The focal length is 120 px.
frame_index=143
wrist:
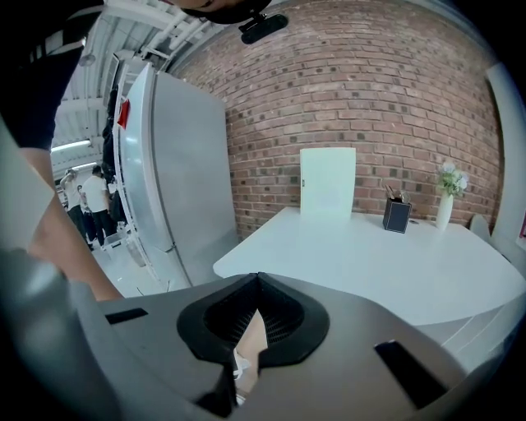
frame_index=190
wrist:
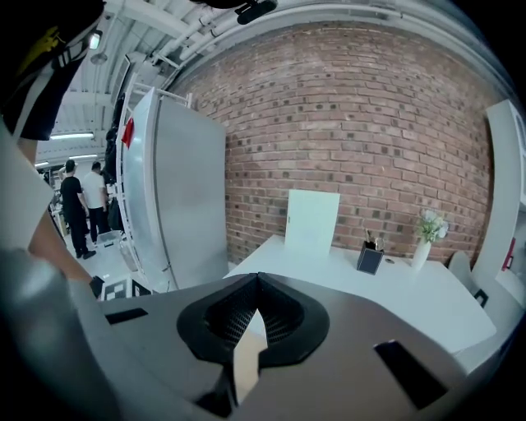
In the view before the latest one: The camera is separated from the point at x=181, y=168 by 49.4 cm.
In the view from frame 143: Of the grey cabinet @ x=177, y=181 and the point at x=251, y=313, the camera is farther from the grey cabinet @ x=177, y=181.
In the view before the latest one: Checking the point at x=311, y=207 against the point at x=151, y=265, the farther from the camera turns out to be the point at x=151, y=265.
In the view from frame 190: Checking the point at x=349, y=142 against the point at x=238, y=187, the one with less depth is the point at x=349, y=142.
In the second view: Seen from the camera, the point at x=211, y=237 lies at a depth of 81.2 cm.
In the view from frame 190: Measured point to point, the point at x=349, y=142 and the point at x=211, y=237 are 101.6 cm apart.
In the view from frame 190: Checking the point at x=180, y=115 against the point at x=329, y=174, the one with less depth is the point at x=180, y=115.
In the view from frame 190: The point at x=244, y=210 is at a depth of 91.9 cm.
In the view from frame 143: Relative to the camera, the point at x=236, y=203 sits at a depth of 96.6 cm.
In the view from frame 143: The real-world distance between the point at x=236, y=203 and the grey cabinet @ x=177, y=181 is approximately 51.4 cm.
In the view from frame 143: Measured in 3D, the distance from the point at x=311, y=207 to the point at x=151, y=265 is 113.5 cm.
